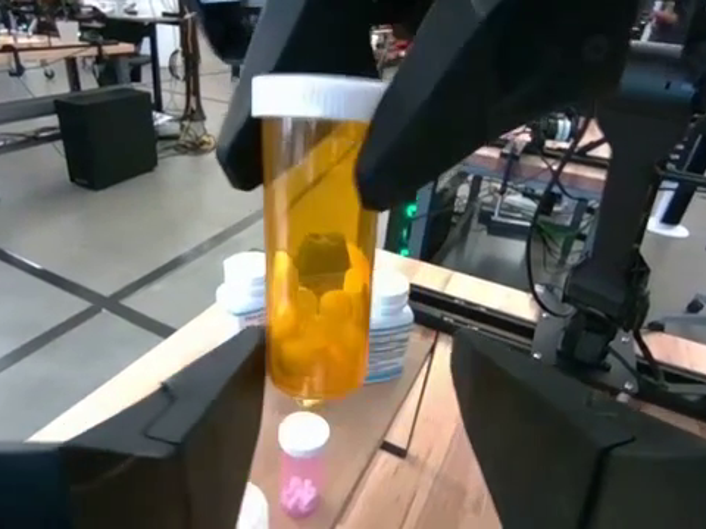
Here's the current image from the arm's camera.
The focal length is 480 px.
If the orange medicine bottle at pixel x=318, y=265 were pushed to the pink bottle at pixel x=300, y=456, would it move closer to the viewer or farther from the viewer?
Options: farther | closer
farther
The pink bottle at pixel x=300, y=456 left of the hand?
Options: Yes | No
Yes
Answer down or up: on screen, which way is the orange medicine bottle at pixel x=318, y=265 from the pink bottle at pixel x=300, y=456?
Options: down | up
up
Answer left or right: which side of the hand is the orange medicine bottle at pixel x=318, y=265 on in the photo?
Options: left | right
left
